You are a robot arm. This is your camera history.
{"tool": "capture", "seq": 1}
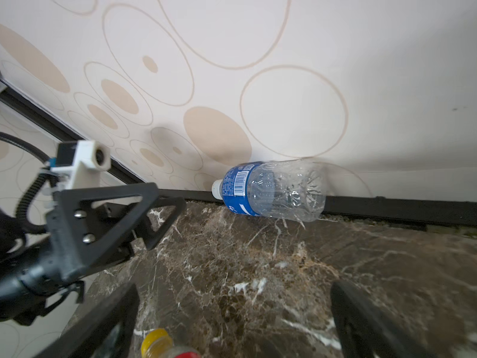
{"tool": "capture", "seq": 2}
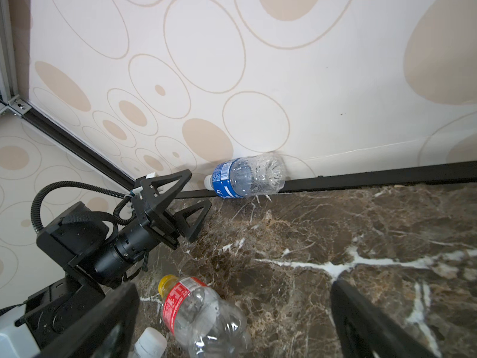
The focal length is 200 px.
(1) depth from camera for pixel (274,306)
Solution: It's 0.225 metres away.
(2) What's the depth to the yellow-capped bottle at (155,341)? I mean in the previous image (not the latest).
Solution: 0.198 metres.
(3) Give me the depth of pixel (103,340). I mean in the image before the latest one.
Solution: It's about 0.076 metres away.
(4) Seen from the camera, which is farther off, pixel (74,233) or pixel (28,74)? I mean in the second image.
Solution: Pixel (28,74) is the farther one.
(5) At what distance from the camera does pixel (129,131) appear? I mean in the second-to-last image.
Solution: I'd estimate 0.372 metres.
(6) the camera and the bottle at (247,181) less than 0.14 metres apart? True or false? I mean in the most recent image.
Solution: False
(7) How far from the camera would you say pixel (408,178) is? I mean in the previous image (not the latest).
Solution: Maybe 0.188 metres.
